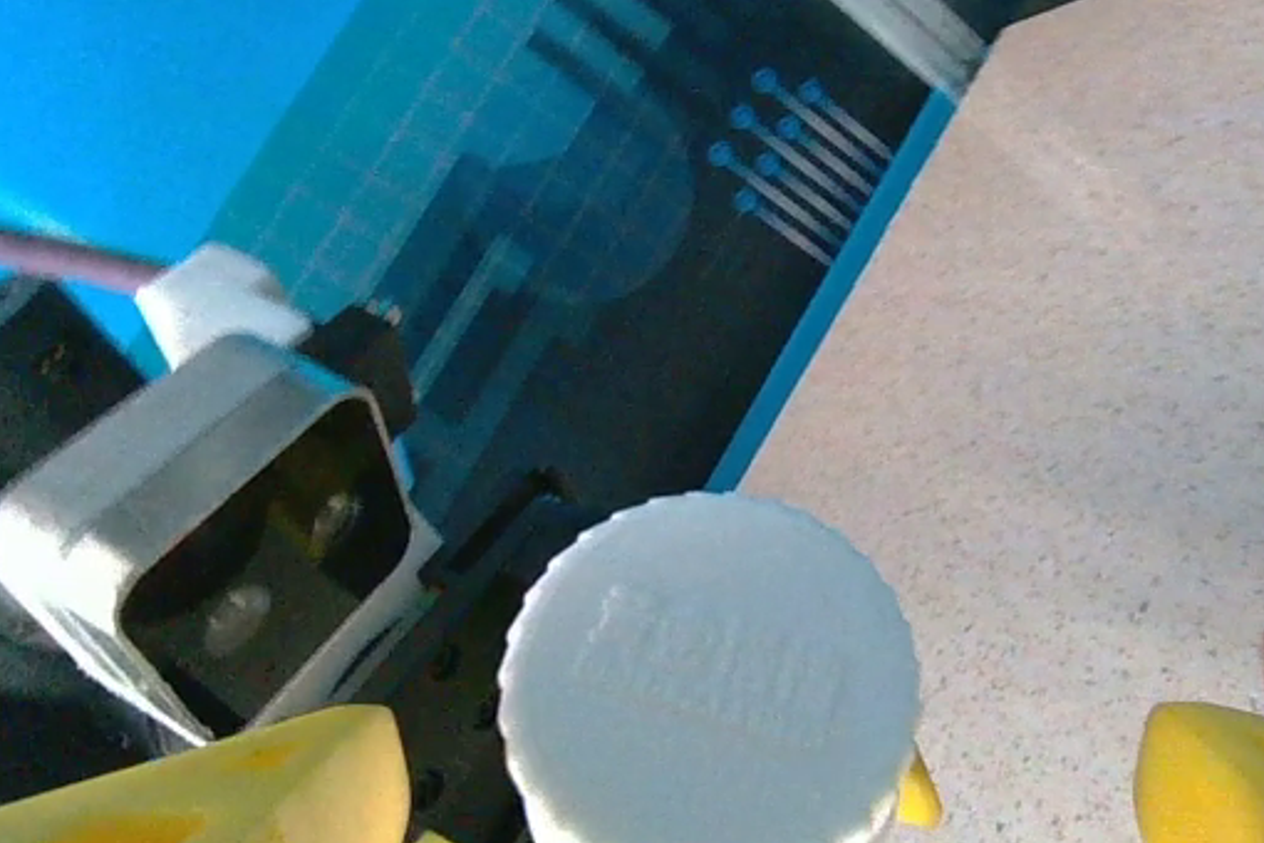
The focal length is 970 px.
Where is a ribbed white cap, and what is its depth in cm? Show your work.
Position in the image: (710, 712)
Endpoints: (504, 736), (913, 736)
Span in the image = 913 - 504 = 409 px
Physical span ≈ 3.7 cm
Distance from the camera = focal length · physical span / span in the image = 970 · 3.7 / 409 = 8.8 cm
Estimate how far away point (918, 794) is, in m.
0.150
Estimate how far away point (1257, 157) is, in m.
0.472
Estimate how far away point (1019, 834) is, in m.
0.377
